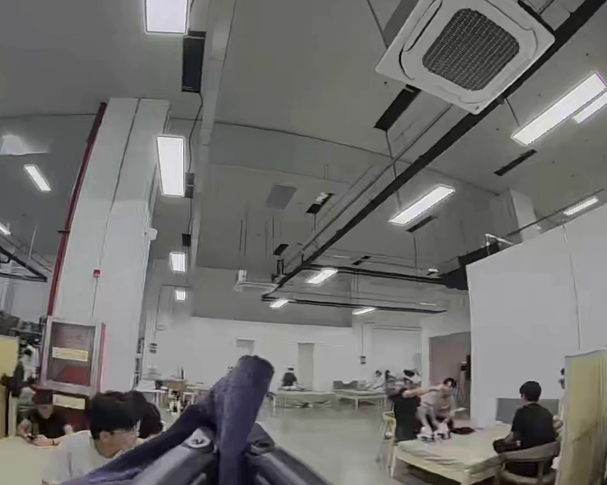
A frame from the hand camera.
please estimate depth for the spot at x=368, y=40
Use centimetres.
Close to 386.3 centimetres.
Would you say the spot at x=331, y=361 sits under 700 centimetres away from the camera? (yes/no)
No
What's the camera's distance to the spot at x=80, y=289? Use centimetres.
322.5 centimetres or so.
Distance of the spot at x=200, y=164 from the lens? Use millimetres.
4703 millimetres from the camera.
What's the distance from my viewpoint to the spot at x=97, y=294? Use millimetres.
It's 3316 millimetres away.
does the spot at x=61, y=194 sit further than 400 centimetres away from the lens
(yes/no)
Yes
